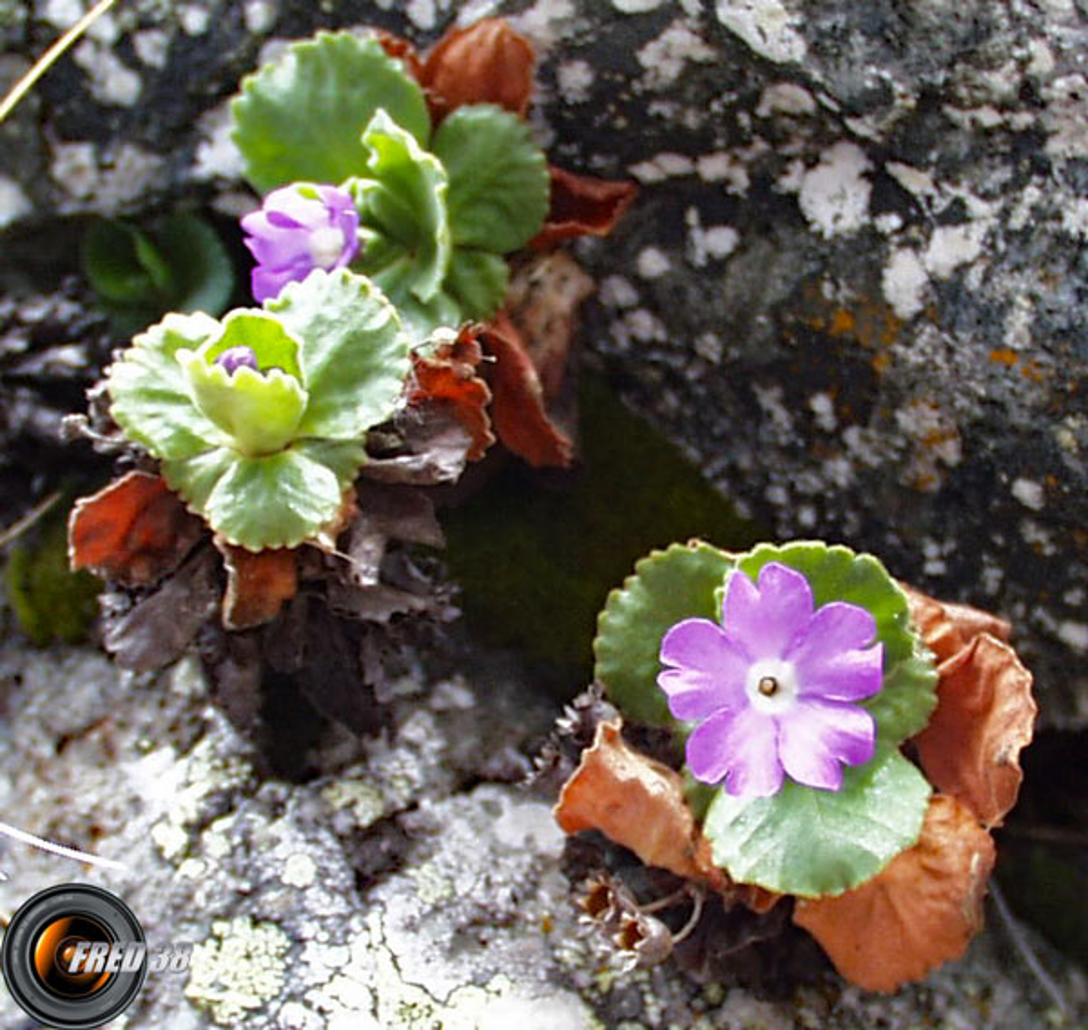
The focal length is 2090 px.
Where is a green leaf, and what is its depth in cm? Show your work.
Position in the image: (820, 829)
Endpoints: (715, 856), (927, 802)
Apparent span = √((927 - 715)² + (856 - 802)²) = 219 px
True span ≈ 2.3 cm
Distance = focal length · true span / apparent span = 2090 · 2.3 / 219 = 21.9 cm
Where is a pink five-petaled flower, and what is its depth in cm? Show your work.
Position in the image: (775, 686)
Endpoints: (757, 796), (793, 570)
Apparent span = √((793 - 757)² + (796 - 570)²) = 229 px
True span ≈ 2.4 cm
Distance = focal length · true span / apparent span = 2090 · 2.4 / 229 = 21.9 cm
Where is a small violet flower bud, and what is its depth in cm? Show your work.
Position in the image: (300, 234)
Endpoints: (252, 271), (350, 200)
Apparent span = √((350 - 252)² + (271 - 200)²) = 121 px
True span ≈ 1.4 cm
Distance = focal length · true span / apparent span = 2090 · 1.4 / 121 = 24.2 cm
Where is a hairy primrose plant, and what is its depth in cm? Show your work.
Position in the image: (336, 363)
Endpoints: (205, 657), (499, 20)
Apparent span = √((499 - 205)² + (657 - 20)²) = 702 px
True span ≈ 8.1 cm
Distance = focal length · true span / apparent span = 2090 · 8.1 / 702 = 24.1 cm
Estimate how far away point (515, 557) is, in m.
0.27
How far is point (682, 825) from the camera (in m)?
0.23
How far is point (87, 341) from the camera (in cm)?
27.1
